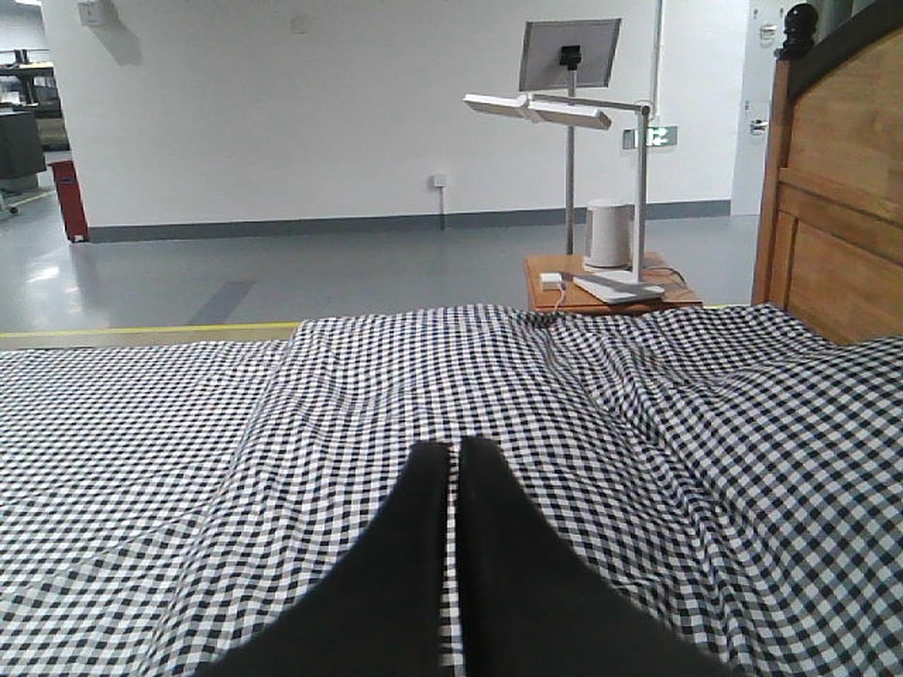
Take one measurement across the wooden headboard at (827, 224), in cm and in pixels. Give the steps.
Real size ≈ 51.5 cm
Endpoints: (827, 38), (827, 336)
Apparent size = 336 - 38 = 298 px
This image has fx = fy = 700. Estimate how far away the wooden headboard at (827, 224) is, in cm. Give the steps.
Depth = focal length · real size / apparent size = 700 · 51.5 / 298 = 121.0 cm
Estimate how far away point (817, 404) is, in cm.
81.4
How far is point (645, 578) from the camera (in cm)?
68.7
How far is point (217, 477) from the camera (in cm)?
102.5
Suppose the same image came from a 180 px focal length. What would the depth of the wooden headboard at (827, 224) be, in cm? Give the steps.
Depth = focal length · real size / apparent size = 180 · 51.5 / 298 = 31.1 cm
